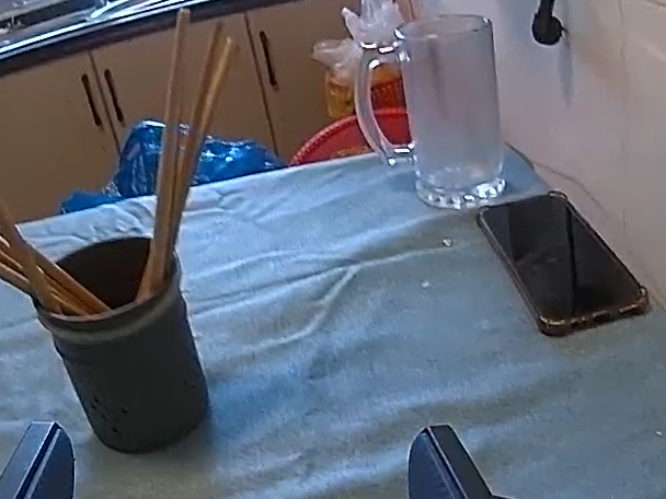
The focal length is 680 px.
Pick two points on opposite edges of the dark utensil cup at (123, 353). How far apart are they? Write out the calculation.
Real size ≈ 12.3 cm
Opposite edges: (96, 243), (147, 451)
Size in pixels = sqrt((147 - 96)^2 + (451 - 243)^2) = 214 px
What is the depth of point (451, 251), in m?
0.487
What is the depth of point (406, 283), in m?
0.462
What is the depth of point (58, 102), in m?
1.518
